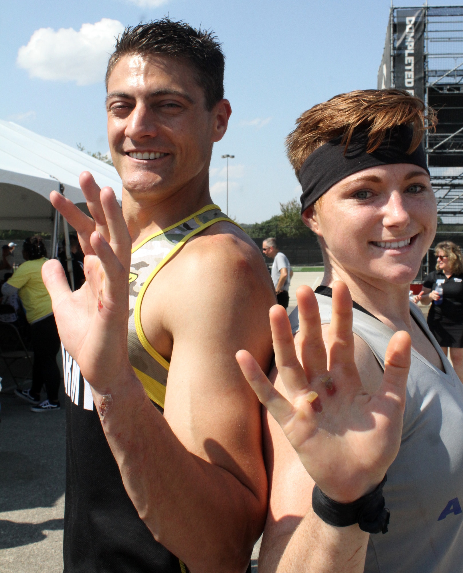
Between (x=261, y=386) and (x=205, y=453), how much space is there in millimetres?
306

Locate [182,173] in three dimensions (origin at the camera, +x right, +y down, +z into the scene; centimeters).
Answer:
(-16, -36, 150)

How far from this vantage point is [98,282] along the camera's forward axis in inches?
37.2

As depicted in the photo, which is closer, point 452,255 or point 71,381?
point 71,381

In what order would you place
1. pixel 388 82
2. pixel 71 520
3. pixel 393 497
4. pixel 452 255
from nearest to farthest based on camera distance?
pixel 393 497 → pixel 71 520 → pixel 452 255 → pixel 388 82

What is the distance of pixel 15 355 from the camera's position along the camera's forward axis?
6.37 metres

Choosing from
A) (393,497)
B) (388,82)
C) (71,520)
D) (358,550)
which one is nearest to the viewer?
(358,550)

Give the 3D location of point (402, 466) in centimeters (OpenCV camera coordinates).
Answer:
(39, 41, 108)

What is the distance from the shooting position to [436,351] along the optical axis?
5.14 ft

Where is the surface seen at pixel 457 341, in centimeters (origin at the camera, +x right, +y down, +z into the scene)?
(290, 70, 604)

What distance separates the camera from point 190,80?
147 centimetres

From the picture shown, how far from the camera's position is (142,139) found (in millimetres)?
1470

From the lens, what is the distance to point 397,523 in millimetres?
1088

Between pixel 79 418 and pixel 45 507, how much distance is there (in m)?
2.75

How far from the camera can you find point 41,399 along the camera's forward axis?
19.8ft

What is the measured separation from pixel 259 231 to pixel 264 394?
3870 cm

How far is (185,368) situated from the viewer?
1.09 metres

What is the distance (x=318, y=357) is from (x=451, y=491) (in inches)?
22.2

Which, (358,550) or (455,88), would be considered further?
(455,88)

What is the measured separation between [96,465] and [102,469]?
0.07 ft

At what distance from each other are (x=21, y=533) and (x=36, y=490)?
1.94 ft

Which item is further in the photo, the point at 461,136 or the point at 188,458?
the point at 461,136

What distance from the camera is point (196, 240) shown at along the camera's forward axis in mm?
1340
